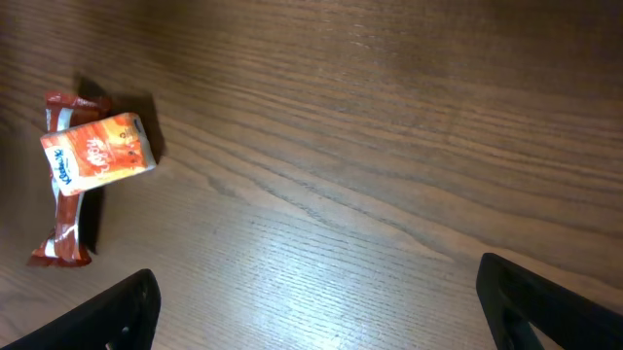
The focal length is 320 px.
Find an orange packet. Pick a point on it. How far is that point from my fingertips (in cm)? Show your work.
Where the fingertips would meet: at (307, 289), depth ~ 9.5 cm
Orange packet: at (98, 152), depth ~ 25.6 cm
Ahead = object depth - fingertip depth = 25.6 - 9.5 = 16.1 cm
Right of the fingertips ~ -17.1 cm
Down from the fingertips ~ -5.3 cm
Total distance = sqrt(ahead**2 + right**2 + down**2) = sqrt(16.1**2 + (-17.1)**2 + (-5.3)**2) = 24.1 cm
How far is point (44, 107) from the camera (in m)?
0.32
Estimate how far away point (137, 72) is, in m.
0.28
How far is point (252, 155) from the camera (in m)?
0.27
